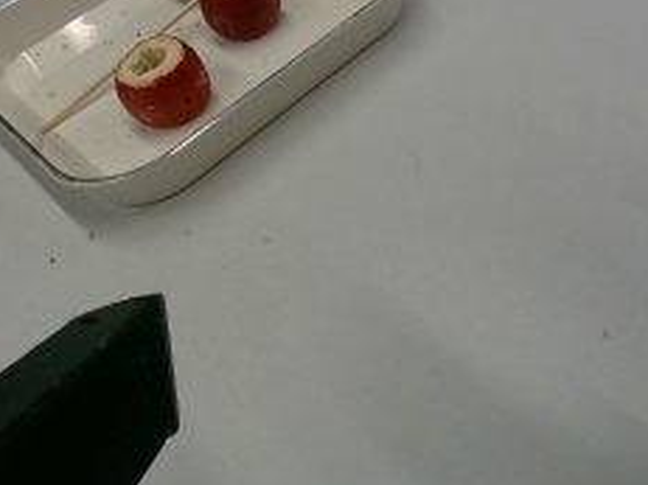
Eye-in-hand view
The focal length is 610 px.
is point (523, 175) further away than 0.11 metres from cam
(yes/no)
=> yes
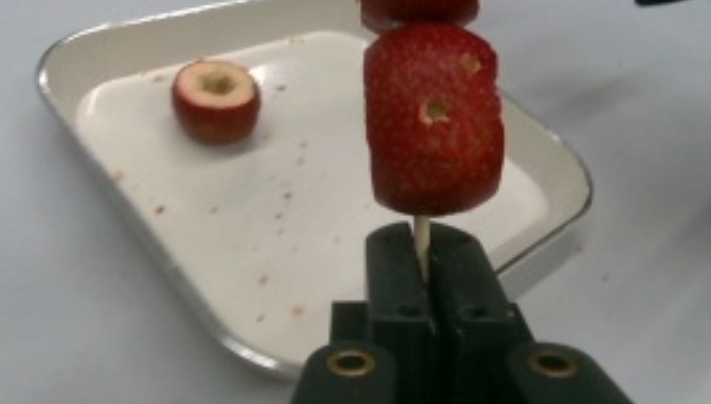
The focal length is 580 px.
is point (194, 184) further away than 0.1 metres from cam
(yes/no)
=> yes
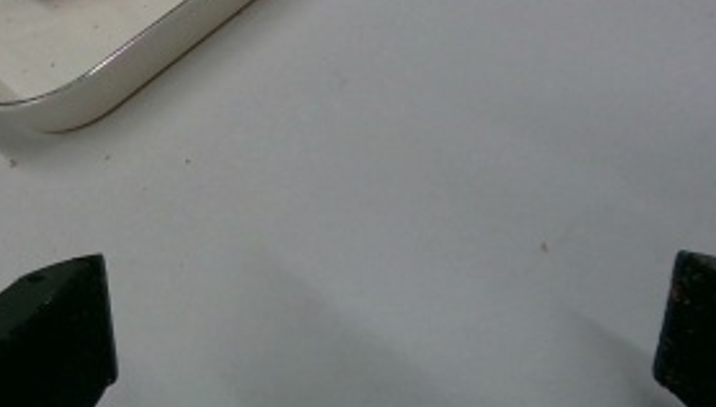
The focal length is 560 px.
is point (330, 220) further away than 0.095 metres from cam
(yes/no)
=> yes
